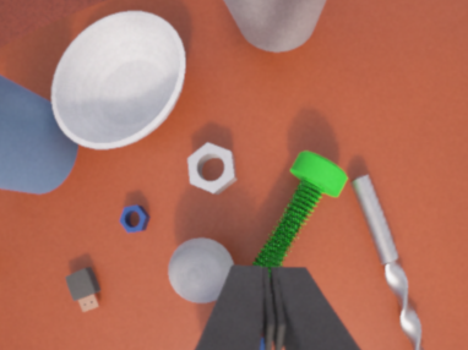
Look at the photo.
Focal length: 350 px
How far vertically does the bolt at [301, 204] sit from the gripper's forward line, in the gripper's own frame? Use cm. 0.2 centimeters up in the wrist view.
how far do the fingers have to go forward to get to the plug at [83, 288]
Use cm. About 9.1 centimeters, forward only.
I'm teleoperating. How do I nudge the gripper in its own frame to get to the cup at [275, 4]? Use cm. Travel 0.6 centimeters to the right, 10.3 centimeters up and 7.0 centimeters forward.
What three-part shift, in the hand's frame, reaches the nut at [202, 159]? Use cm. 3.3 centimeters to the left, 2.2 centimeters up and 11.0 centimeters forward in the gripper frame.
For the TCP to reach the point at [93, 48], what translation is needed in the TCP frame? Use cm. Travel 11.2 centimeters to the left, 9.8 centimeters up and 12.9 centimeters forward.
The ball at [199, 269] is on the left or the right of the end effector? Easy: left.
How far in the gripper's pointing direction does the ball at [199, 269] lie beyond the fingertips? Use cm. About 6.4 centimeters, forward only.
